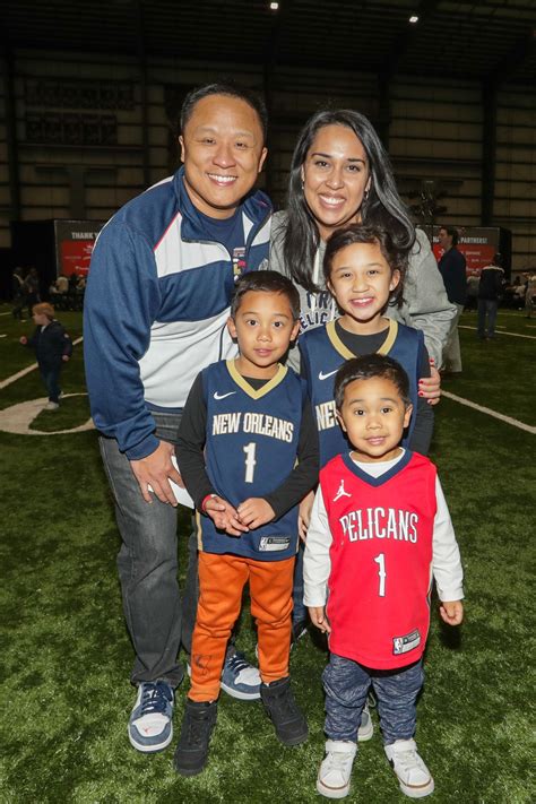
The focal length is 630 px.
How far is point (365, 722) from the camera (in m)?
2.24
